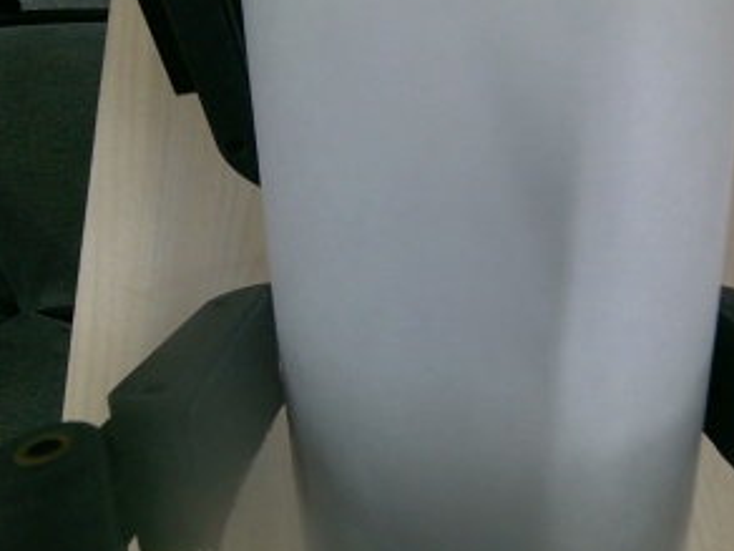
Looking at the spot at (277, 84) and the spot at (36, 235), what sits nearer the lens is the spot at (277, 84).
The camera is separated from the cup wall at (486, 232) by 57 mm.
The z-distance from the camera to the spot at (662, 421) is 66 mm.
